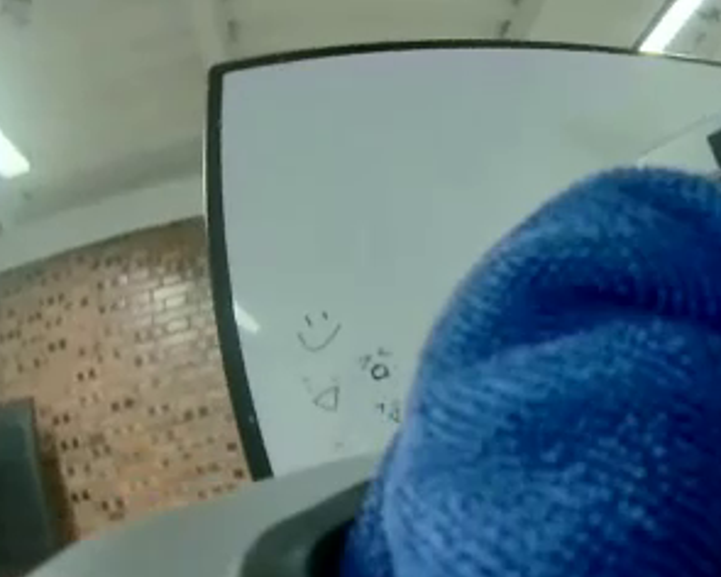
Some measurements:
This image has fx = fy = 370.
measured depth of point 292,18:
1.47 m
point 206,42 distance to camera:
1.45 m
depth reading for point 189,199:
2.10 m
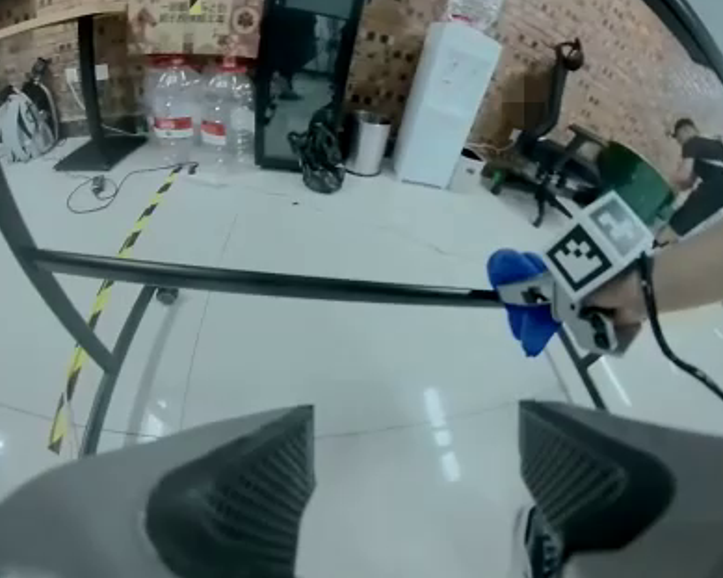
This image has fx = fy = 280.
measured depth of point 525,60:
1.20 m
point 452,90 distance to camera:
1.07 m
depth reading for point 236,34:
0.81 m
